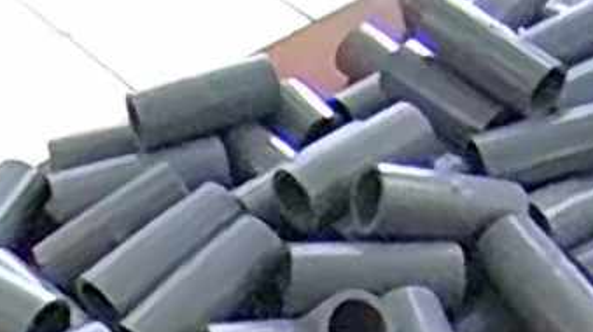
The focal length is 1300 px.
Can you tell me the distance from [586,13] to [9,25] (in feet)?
4.740

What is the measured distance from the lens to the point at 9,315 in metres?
0.514

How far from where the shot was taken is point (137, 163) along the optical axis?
617mm

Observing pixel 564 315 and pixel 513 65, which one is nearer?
pixel 564 315

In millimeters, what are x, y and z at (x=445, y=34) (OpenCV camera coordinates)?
(68, -61, 592)

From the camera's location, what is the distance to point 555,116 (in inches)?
22.80

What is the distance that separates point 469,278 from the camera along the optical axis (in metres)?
0.523

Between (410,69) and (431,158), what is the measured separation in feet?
0.209

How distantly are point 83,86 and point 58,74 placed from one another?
38 mm

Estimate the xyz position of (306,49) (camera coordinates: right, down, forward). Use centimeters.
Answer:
(0.6, -6.6, 74.1)

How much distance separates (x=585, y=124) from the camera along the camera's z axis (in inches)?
22.54

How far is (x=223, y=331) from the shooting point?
0.490 metres

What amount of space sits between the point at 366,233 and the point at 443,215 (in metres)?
0.032

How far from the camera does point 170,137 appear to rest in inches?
23.96

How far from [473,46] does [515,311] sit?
132mm

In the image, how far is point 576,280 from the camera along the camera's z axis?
1.651ft

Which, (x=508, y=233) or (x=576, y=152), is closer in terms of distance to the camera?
(x=508, y=233)

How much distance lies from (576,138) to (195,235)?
0.570ft

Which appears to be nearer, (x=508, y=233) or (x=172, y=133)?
(x=508, y=233)

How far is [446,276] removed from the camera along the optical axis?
0.520 metres

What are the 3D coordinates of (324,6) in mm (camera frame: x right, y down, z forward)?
(50, -288, 2329)
